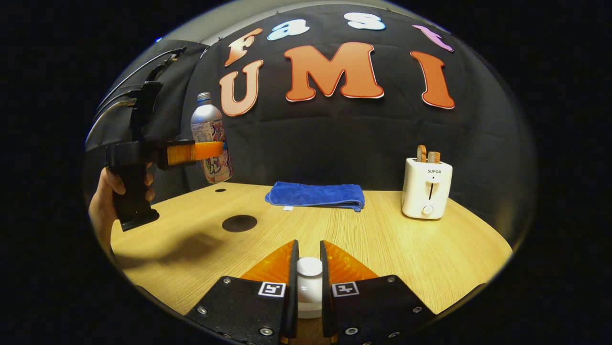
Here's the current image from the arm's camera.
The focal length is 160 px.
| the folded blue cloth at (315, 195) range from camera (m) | 0.51 |
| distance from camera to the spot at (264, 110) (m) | 0.55 |
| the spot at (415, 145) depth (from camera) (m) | 0.43 |
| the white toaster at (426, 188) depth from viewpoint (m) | 0.28 |
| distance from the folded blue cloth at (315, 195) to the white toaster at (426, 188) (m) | 0.35 |
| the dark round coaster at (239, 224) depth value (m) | 0.35 |
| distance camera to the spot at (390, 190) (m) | 0.54 |
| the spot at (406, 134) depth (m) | 0.43 |
